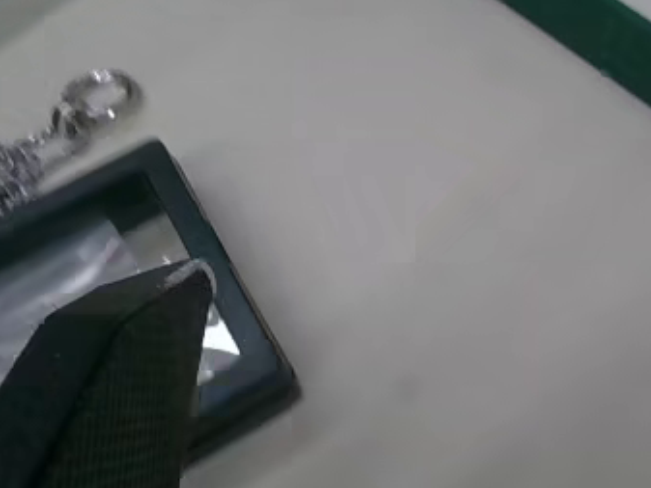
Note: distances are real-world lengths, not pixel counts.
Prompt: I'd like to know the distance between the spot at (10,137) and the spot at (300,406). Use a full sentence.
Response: The spot at (10,137) and the spot at (300,406) are 112mm apart.

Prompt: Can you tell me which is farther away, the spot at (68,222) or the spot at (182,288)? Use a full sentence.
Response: Depth comparison of the spot at (68,222) and the spot at (182,288): the farther is the spot at (68,222).

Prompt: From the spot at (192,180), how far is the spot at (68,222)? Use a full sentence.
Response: As the crow flies, the spot at (192,180) to the spot at (68,222) is 30mm.

